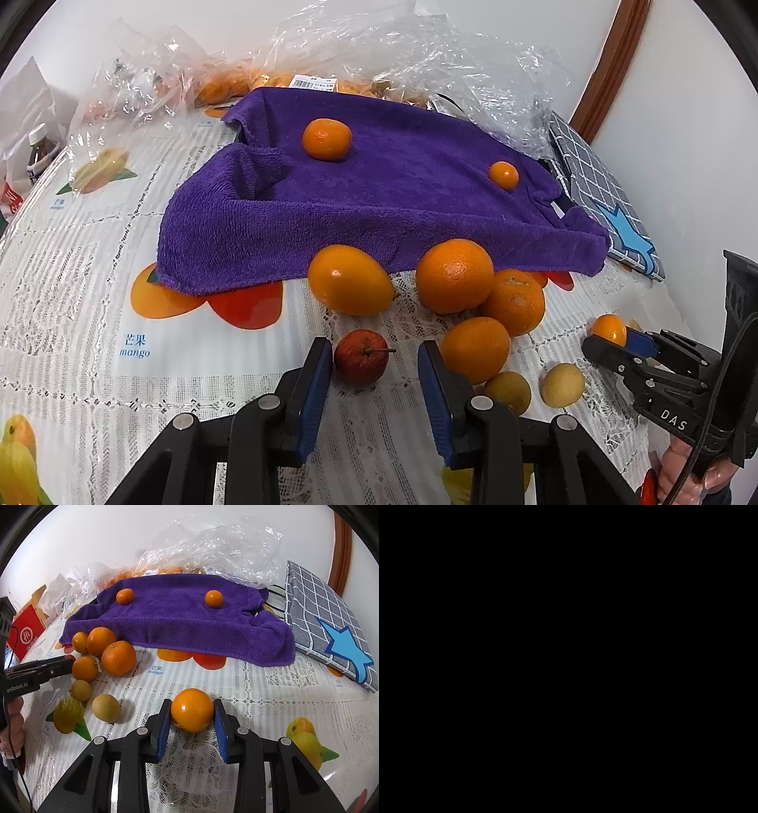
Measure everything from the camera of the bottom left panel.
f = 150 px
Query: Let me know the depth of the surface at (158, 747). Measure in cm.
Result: Approx. 6.5 cm.
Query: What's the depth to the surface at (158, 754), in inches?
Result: Approx. 2.5 in.
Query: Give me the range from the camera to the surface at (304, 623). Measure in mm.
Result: Approx. 183 mm.
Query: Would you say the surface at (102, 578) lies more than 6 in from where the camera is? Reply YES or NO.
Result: YES.
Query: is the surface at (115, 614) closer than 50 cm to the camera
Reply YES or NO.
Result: YES.
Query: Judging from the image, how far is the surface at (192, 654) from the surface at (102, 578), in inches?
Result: Approx. 16.2 in.
